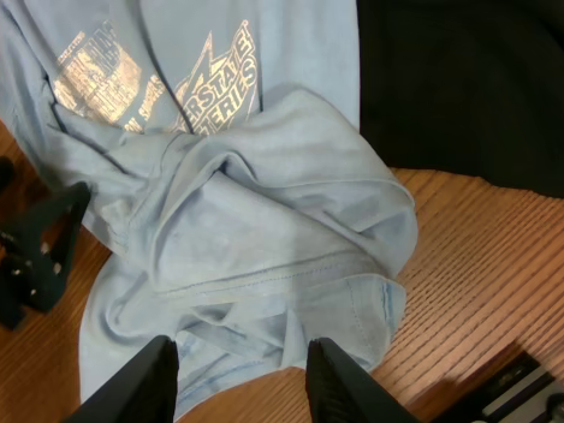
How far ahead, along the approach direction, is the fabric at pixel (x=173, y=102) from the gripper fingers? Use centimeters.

21.0 cm or so.

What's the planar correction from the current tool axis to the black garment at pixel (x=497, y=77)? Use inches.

To line the gripper up with the black garment at pixel (x=497, y=77) in its own frame, it should move 6.0 in to the right and 2.0 in up.

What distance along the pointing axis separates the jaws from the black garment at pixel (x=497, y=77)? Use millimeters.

The black garment at pixel (x=497, y=77) is 174 mm ahead.

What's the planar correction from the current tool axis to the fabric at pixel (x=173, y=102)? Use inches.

The in-plane displacement from the gripper axis to the fabric at pixel (x=173, y=102) amounts to 1.9 in to the left and 1.1 in up.

